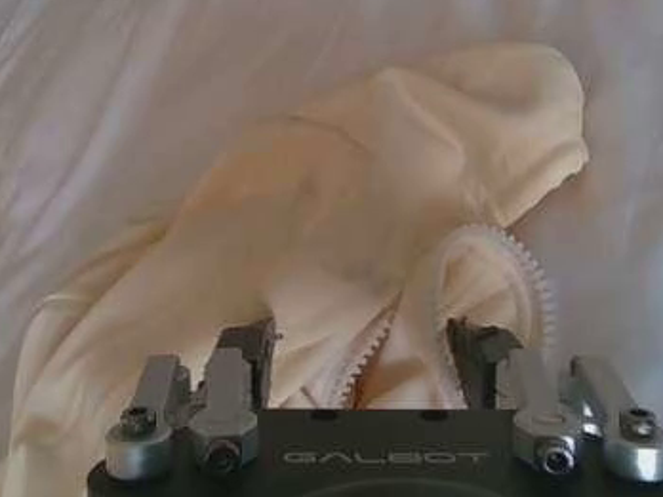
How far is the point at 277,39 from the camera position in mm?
426

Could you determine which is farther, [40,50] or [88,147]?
[40,50]

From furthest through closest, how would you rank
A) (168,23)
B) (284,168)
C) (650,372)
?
(168,23), (284,168), (650,372)

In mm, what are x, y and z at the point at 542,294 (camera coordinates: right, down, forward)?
(62, 13, 224)

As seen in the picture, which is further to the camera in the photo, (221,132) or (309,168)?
(221,132)

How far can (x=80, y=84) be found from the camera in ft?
2.268

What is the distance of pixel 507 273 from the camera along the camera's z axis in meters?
0.226

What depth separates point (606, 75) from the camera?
24.2 cm

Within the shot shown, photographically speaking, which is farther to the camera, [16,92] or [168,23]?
[16,92]

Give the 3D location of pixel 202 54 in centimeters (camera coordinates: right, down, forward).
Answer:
(-8.9, -13.4, 50.3)

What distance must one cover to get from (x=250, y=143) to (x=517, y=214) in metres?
0.117

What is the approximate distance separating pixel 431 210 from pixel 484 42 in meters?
0.085

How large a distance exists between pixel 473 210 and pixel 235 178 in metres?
0.102

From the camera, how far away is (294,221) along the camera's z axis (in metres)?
0.272

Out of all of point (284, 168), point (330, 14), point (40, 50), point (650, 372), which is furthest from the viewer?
point (40, 50)

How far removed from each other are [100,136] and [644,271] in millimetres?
494

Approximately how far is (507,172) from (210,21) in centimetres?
33.6

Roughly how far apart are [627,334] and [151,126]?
402 millimetres

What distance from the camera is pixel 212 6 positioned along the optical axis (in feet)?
1.704

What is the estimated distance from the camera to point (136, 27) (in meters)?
0.631

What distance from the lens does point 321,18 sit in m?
0.393

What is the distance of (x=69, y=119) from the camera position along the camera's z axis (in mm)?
681

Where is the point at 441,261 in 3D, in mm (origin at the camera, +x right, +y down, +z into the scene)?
(33, 4, 229)
